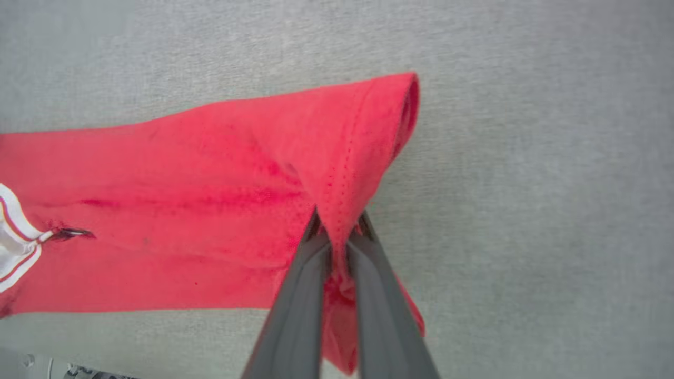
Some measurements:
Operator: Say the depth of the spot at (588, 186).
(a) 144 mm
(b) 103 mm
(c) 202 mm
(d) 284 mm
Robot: a
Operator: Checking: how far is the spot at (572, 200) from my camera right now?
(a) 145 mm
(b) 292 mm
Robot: a
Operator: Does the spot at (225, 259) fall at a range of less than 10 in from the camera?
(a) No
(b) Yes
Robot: b
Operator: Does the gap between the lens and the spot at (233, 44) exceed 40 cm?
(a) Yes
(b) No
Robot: b
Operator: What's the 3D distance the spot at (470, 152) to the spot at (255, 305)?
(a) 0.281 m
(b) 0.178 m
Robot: b
